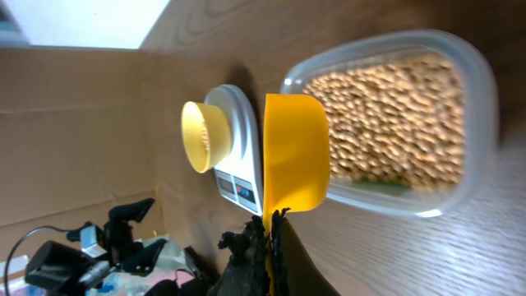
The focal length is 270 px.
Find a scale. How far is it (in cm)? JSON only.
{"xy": [238, 169], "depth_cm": 46.2}
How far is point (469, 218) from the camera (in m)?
0.205
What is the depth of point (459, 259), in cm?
21.5
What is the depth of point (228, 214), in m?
0.585
